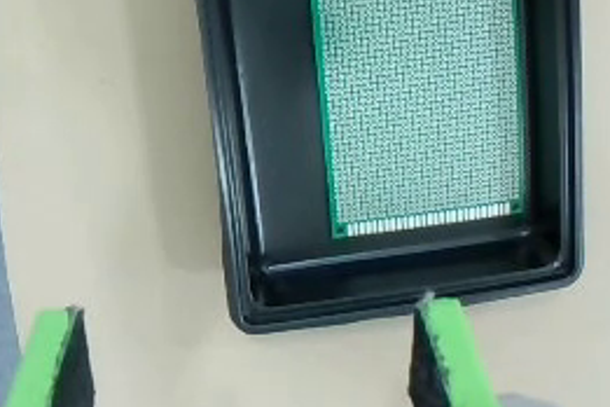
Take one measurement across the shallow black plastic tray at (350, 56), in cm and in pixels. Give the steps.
True span ≈ 13.4 cm
Edge pixels: (207, 74), (578, 28)
Span in pixels = sqrt((578 - 207)^2 + (74 - 28)^2) = 374 px
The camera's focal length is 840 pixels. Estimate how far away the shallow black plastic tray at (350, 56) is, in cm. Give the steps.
Depth = focal length * true span / span in pixels = 840 * 13.4 / 374 = 30.1 cm
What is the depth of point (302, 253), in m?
0.335
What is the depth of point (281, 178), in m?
0.327
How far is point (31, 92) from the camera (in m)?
0.318
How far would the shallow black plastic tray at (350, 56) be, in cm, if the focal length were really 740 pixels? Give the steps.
Depth = focal length * true span / span in pixels = 740 * 13.4 / 374 = 26.5 cm
